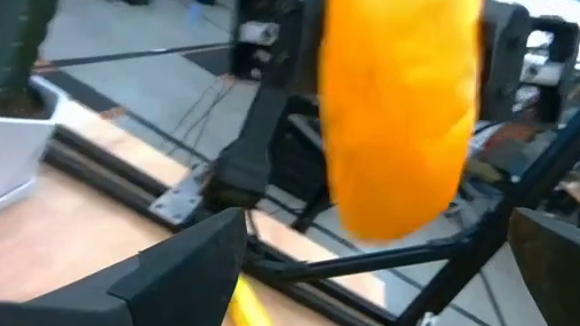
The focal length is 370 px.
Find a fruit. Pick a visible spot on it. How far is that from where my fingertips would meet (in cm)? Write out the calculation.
Where the fingertips would meet: at (375, 229), depth ≈ 11.0 cm
Fruit: at (405, 92), depth ≈ 11.3 cm
Ahead = object depth − fingertip depth = 11.3 − 11.0 = 0.3 cm
Right of the fingertips ≈ 0.9 cm
Down from the fingertips ≈ -4.1 cm
Straight-line distance = √(ahead² + right² + down²) = √(0.3² + 0.9² + (-4.1)²) = 4.2 cm
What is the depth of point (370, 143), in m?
0.121
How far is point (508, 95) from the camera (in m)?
0.179
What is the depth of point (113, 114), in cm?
218.0
